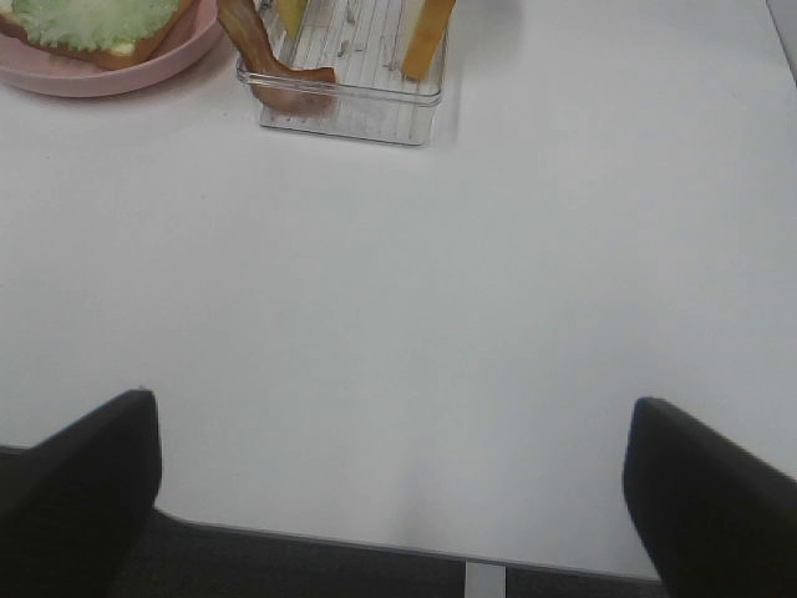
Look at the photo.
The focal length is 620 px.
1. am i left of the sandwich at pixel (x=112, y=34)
No.
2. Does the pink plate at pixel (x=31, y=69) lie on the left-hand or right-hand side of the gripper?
Confirmed: left.
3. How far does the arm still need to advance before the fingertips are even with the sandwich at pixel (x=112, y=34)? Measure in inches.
14.2 in from the fingertips.
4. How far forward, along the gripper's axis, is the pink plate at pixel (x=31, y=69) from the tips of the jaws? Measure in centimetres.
About 36.2 cm along the axis.
